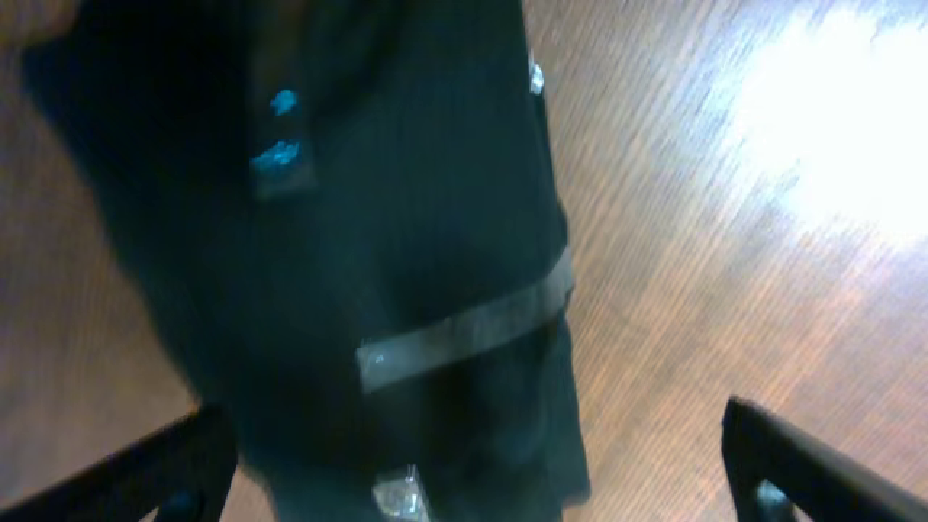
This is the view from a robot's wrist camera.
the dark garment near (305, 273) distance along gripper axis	2 cm
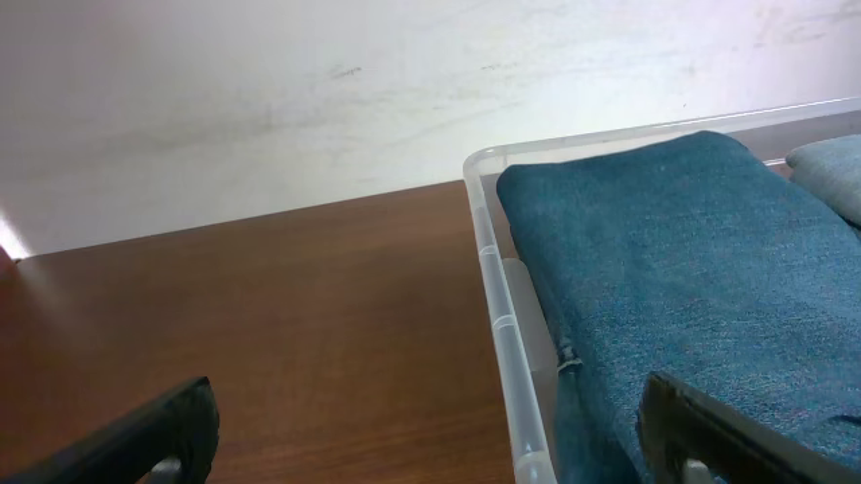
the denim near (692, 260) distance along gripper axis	11 cm
